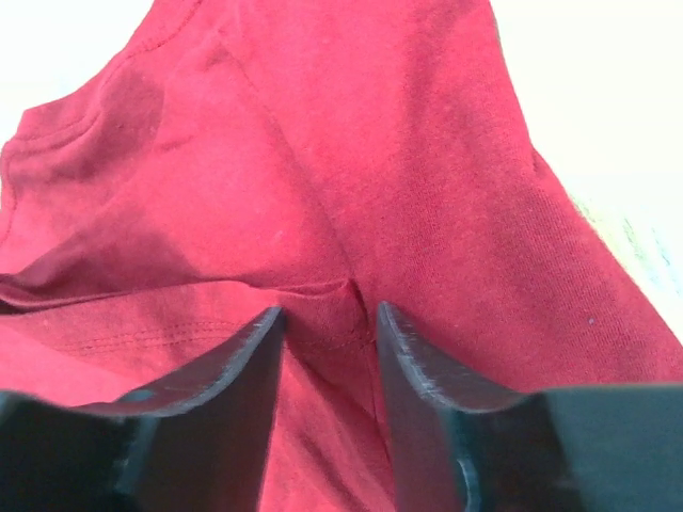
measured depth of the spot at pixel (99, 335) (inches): 7.0
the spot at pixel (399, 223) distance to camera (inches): 5.4
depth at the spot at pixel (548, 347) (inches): 4.8
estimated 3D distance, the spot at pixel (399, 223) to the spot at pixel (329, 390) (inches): 2.7
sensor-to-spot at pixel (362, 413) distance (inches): 6.2
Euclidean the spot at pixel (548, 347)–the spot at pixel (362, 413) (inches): 2.8
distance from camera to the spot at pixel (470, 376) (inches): 3.3
